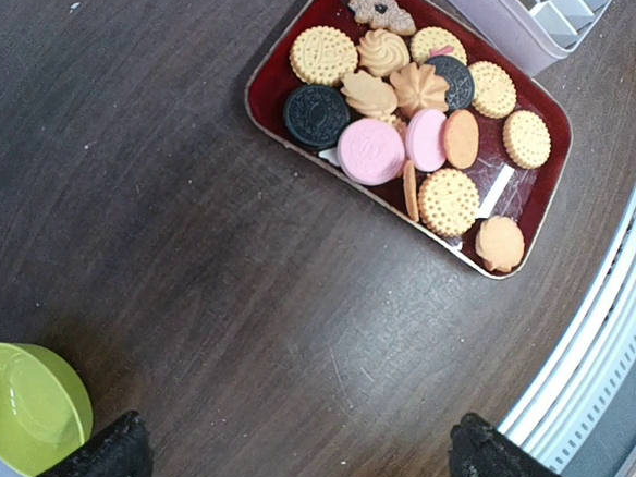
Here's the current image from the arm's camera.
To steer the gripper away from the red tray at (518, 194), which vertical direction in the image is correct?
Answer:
down
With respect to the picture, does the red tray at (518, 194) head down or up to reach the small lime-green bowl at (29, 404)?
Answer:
down
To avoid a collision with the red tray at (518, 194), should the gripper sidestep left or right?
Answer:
left
